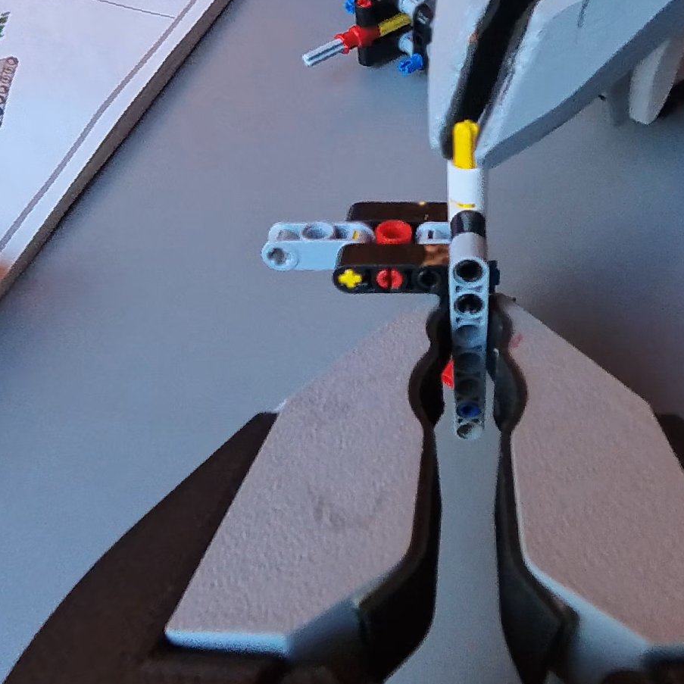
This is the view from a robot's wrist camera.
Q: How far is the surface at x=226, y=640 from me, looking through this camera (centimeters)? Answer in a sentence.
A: Relative to the camera, the surface at x=226, y=640 sits at a depth of 6.8 cm.
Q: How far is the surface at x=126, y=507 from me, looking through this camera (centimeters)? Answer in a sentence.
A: Relative to the camera, the surface at x=126, y=507 sits at a depth of 17.7 cm.
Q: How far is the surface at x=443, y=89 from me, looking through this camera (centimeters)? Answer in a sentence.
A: Relative to the camera, the surface at x=443, y=89 sits at a depth of 11.5 cm.
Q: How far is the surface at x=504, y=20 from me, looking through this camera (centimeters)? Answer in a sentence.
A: Relative to the camera, the surface at x=504, y=20 sits at a depth of 11.5 cm.
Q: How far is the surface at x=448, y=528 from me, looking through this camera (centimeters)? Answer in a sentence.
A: Relative to the camera, the surface at x=448, y=528 sits at a depth of 16.0 cm.
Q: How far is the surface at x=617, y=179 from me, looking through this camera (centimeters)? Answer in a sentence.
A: Relative to the camera, the surface at x=617, y=179 sits at a depth of 20.8 cm.
